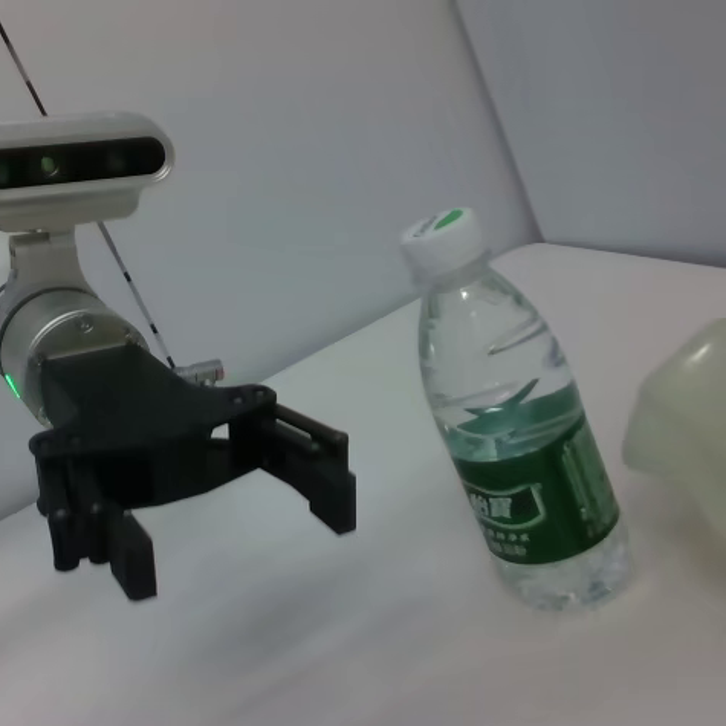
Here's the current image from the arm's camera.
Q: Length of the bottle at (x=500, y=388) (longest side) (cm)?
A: 17.8 cm
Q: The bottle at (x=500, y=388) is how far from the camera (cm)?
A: 37.1 cm
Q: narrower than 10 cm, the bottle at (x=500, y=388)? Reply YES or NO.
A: YES
